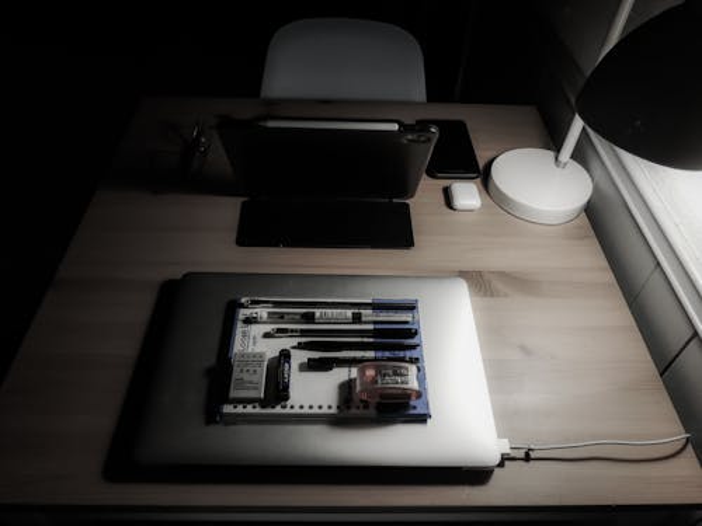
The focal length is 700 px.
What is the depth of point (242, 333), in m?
0.742
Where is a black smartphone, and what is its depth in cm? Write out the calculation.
Pixel: (452, 152)
Opposite edges: (444, 119), (459, 178)
Apparent size = √((459 - 444)² + (178 - 119)²) = 61 px
Physical size ≈ 8.7 cm
Depth = focal length × physical size / apparent size = 700 × 8.7 / 61 = 99.8 cm
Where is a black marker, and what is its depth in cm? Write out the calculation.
Pixel: (327, 303)
Opposite edges: (239, 302), (416, 305)
Apparent size = √((416 - 239)² + (305 - 302)²) = 177 px
Physical size ≈ 19.5 cm
Depth = focal length × physical size / apparent size = 700 × 19.5 / 177 = 77.1 cm
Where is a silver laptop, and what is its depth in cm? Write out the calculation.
Pixel: (318, 439)
Opposite edges: (152, 383), (486, 386)
Apparent size = √((486 - 152)² + (386 - 383)²) = 334 px
Physical size ≈ 33.3 cm
Depth = focal length × physical size / apparent size = 700 × 33.3 / 334 = 69.8 cm
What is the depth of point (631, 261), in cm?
88.4
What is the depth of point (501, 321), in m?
0.803
